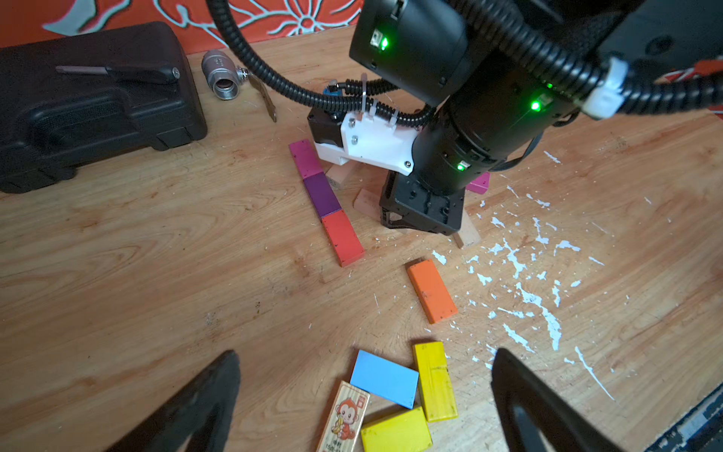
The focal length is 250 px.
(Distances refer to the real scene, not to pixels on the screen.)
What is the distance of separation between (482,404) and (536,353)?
0.259 ft

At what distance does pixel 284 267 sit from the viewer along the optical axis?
289mm

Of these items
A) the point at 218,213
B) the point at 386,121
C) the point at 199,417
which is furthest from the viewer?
the point at 218,213

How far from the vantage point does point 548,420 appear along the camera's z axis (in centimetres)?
6.5

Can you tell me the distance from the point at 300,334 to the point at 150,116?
29.0 centimetres

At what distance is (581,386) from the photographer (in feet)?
0.838

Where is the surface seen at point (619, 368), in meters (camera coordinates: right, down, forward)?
(0.266, 0.148, 0.265)

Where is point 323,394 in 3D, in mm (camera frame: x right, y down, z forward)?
(-41, 157, 240)

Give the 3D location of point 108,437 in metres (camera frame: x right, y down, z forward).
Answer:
(-0.220, 0.175, 0.216)

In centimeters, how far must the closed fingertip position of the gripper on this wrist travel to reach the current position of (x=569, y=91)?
14.1

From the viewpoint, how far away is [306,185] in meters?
0.323

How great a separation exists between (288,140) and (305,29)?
0.267 meters

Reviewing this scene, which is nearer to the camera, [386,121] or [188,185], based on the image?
[386,121]

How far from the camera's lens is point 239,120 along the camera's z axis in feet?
1.239

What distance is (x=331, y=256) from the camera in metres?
0.298

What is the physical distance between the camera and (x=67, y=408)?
0.222 meters

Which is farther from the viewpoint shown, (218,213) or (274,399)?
(218,213)

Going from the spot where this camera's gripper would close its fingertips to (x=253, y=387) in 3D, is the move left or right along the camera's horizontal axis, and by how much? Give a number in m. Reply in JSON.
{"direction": "left", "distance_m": 0.106}

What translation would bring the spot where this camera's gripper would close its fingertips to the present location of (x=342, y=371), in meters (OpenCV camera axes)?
(-0.024, 0.091, 0.154)

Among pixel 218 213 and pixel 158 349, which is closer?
pixel 158 349

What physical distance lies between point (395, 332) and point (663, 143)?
0.540 meters

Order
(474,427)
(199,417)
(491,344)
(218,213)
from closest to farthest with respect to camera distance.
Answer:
(199,417) < (474,427) < (491,344) < (218,213)

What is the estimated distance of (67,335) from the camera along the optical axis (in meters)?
0.246

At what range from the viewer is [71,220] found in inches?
11.59

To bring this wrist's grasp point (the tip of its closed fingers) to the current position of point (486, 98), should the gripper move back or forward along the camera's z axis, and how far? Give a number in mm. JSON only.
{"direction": "forward", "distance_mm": 47}

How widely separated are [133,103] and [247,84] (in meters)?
0.164

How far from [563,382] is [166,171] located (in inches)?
20.22
